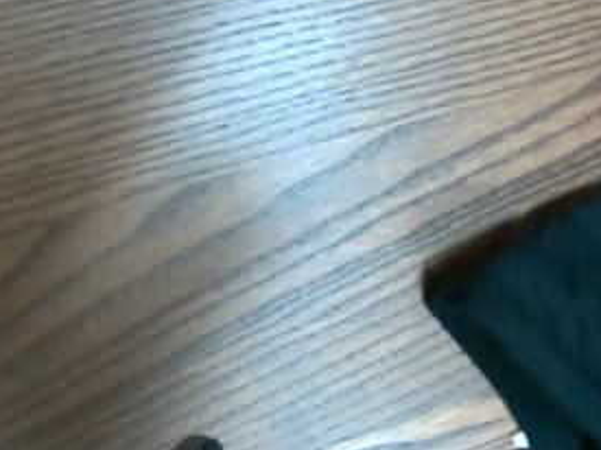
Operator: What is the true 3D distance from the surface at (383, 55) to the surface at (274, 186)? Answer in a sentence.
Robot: The surface at (274, 186) lies at a distance from the surface at (383, 55) of about 6.6cm.
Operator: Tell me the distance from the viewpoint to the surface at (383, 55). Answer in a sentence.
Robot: The surface at (383, 55) lies at roughly 27.2cm from the camera.
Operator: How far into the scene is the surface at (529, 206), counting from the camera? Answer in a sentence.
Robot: In camera coordinates, the surface at (529, 206) has a depth of 29.1cm.
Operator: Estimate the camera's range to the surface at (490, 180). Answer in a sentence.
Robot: The z-distance from the camera to the surface at (490, 180) is 28.7cm.
